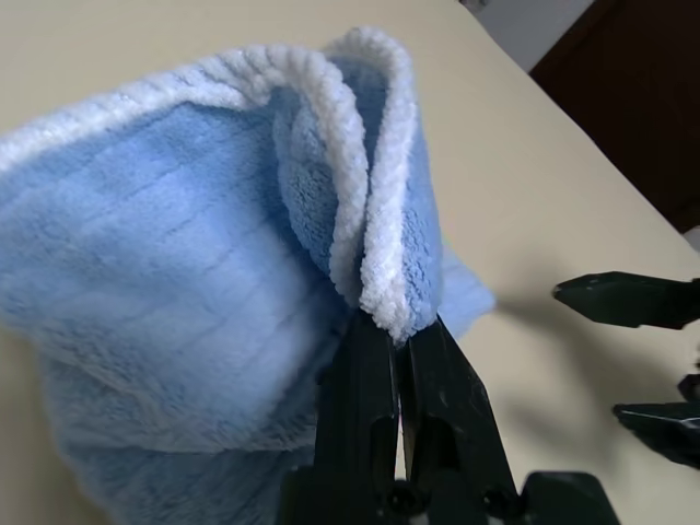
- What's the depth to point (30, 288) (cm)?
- about 11.0 cm
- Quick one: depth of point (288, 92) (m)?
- about 0.122 m
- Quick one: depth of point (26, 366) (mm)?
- about 128 mm
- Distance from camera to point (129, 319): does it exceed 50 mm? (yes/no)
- yes
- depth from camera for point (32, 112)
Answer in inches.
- about 7.1 in
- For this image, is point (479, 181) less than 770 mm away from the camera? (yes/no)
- yes
